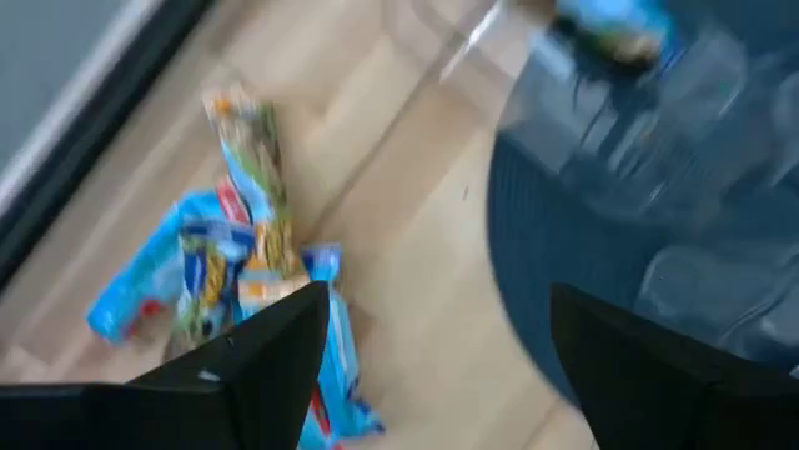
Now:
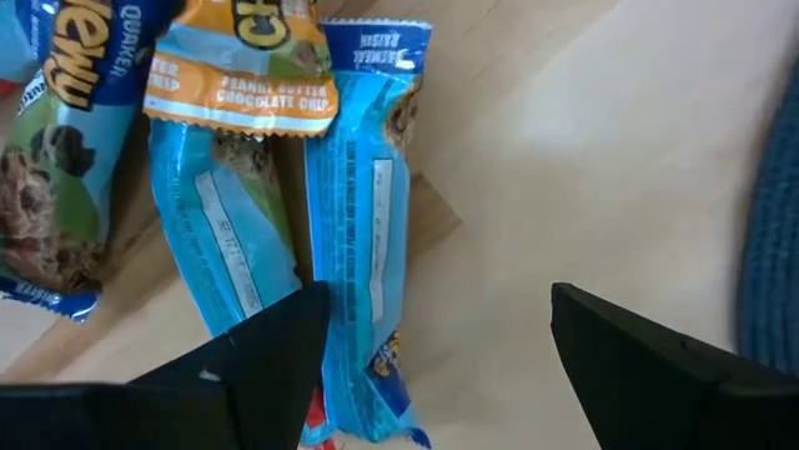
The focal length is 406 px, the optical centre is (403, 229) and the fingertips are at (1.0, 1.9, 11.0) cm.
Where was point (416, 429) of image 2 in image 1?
[377, 424]
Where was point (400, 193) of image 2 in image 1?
[343, 314]
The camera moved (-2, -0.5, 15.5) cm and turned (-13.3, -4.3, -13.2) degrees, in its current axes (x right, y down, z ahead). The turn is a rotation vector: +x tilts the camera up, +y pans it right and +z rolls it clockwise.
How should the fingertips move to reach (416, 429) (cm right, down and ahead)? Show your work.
Match in image 1: (377, 424)
Lens distortion: small
With the camera's turn undone = (377, 424) rotated by (13.3, 4.3, 13.2) degrees = (378, 311)
Parallax in y = 311 − 429 = -118 px
Pixels from centre = 311 − 229 = 82 px
Depth = (focal length × move down − pixels from centre × move ahead) ÷ parallax = (406 × (-0.5) − 82 × 15.5) ÷ (-118) = (-203 − 1271) ÷ (-118) = -1474 ÷ (-118) = 12.5 cm
Right of the camera = (x − centre x) × depth ÷ focal length = (416 − 403) × 12.5 ÷ 406 = 0.4 cm
Down from the camera = (y − centre y) × depth ÷ focal length = (429 − 229) × 12.5 ÷ 406 = 6.2 cm
From the fingertips = (right, down, depth) − fingertips = (0.4, 6.2, 12.5) − (1.0, 1.9, 11.0) = (-0.6, 4.3, 1.5) cm
Would the fingertips close on that exact spot? no
